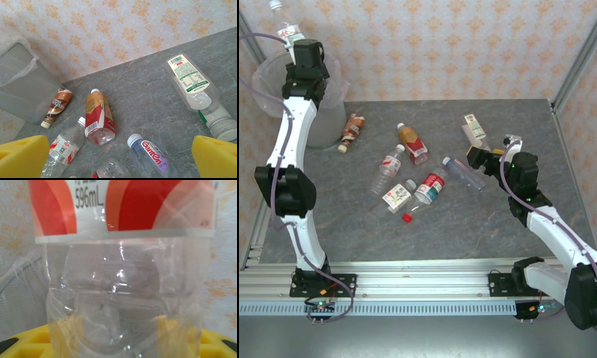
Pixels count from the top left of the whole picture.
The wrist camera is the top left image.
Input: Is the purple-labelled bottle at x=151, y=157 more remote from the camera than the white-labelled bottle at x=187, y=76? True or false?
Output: False
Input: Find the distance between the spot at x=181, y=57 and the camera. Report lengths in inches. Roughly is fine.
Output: 13 in
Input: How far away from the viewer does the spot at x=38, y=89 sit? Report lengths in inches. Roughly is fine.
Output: 19 in
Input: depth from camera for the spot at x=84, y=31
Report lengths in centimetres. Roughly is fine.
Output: 53 cm
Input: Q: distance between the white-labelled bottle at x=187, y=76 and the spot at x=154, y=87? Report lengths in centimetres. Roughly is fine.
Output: 13 cm
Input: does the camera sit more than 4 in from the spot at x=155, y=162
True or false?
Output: True
